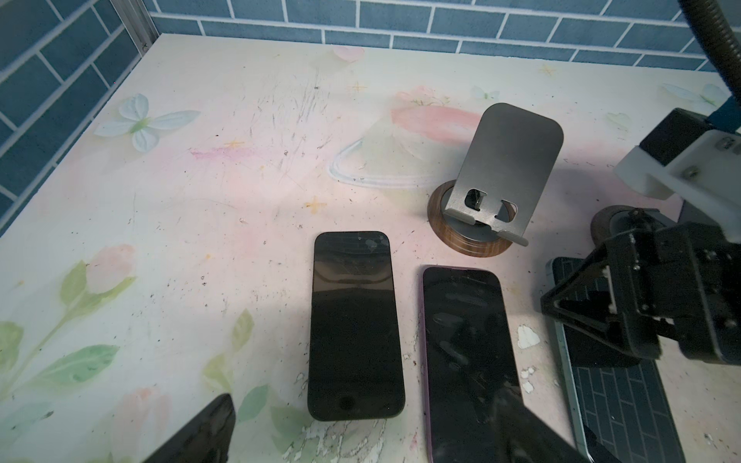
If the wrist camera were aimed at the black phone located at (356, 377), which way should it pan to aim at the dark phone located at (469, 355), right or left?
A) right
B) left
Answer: A
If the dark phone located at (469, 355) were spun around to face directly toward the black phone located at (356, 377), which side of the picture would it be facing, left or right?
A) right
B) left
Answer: B
